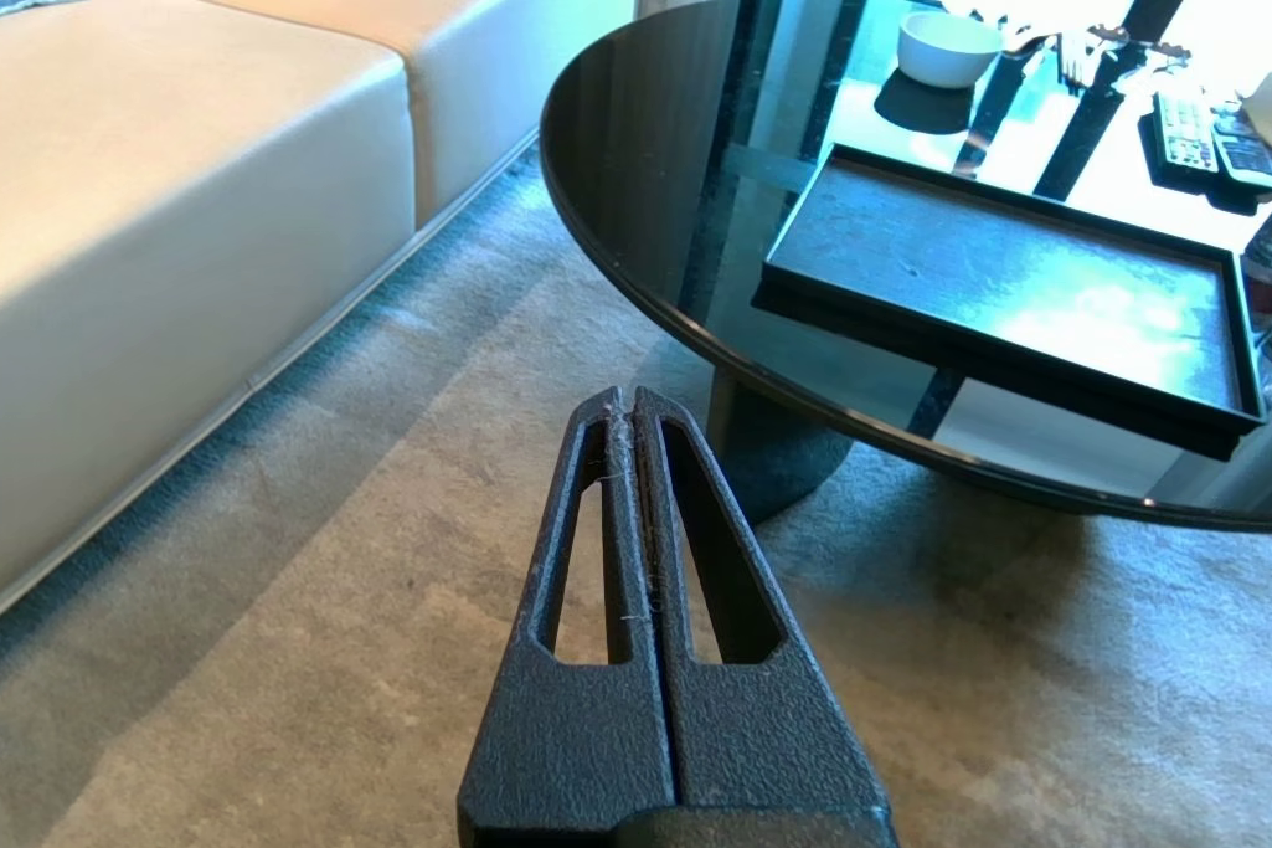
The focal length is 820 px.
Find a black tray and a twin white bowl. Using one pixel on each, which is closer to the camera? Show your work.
Black tray: pixel (1080, 308), depth ≈ 64.8 cm
Twin white bowl: pixel (947, 41), depth ≈ 99.2 cm
Comparison: 64.8 < 99.2
Closer: black tray
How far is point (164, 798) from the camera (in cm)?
79.0
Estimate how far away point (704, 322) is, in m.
0.616
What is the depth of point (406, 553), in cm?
100.2
